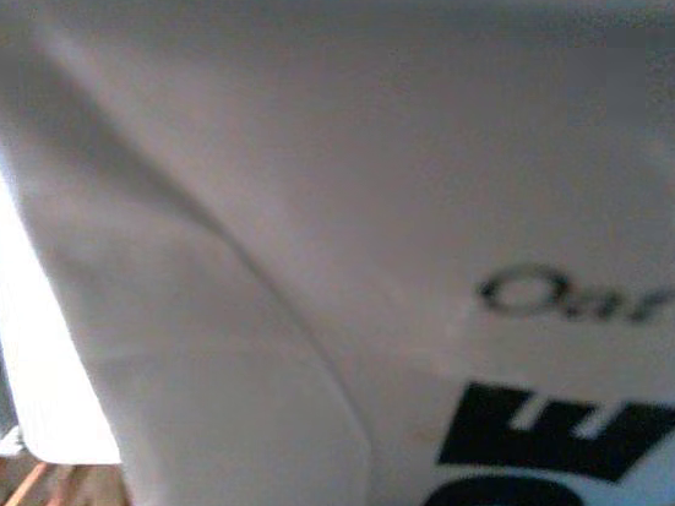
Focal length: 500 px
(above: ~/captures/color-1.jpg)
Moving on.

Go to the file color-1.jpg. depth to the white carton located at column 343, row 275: 7.2 cm.
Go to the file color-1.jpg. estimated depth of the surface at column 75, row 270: 6.9 cm.
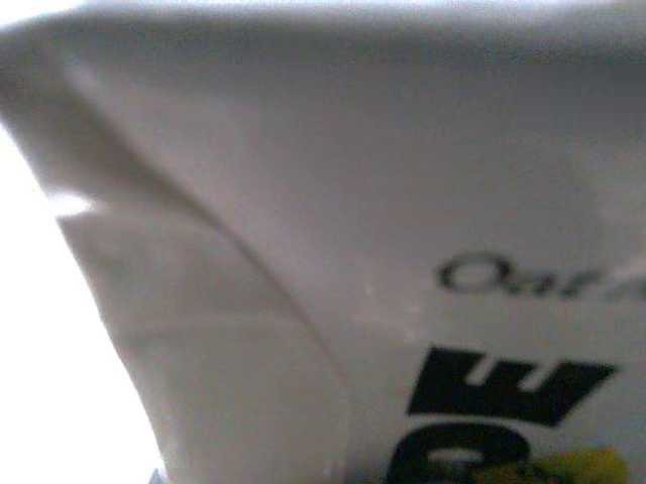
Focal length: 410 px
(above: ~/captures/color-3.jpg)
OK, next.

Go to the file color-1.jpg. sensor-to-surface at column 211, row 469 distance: 10.5 cm.
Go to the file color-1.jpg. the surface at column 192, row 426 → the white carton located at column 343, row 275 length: 5.2 cm.
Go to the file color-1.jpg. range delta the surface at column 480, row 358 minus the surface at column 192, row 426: -2.2 cm.
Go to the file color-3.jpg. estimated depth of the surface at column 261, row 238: 9.5 cm.
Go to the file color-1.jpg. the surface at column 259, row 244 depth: 6.4 cm.
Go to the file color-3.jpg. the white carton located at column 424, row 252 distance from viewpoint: 9.3 cm.
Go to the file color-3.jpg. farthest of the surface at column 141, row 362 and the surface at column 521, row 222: The surface at column 141, row 362.
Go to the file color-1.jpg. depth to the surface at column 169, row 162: 6.0 cm.
